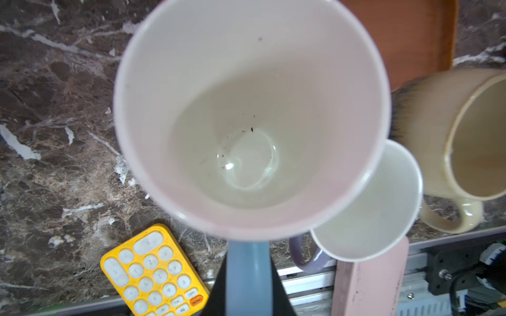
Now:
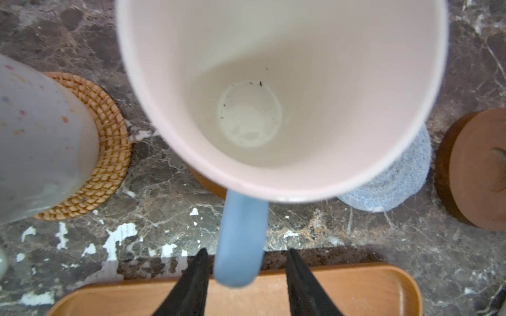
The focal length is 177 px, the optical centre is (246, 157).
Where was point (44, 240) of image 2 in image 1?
out of view
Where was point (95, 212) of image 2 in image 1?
out of view
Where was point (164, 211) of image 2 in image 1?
out of view
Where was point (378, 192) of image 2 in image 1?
out of view
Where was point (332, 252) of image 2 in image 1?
out of view
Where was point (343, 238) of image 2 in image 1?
out of view
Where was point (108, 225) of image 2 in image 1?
out of view
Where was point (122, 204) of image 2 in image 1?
out of view
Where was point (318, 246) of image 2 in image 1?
out of view
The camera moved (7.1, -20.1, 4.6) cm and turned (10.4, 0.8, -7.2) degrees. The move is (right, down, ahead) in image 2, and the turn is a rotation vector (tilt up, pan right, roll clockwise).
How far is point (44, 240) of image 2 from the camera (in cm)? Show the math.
Match in image 1: out of view, so can't triangulate
Estimated depth ~ 13.9 cm
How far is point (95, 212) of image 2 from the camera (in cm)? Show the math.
Match in image 1: out of view, so can't triangulate
Estimated depth ~ 14.3 cm
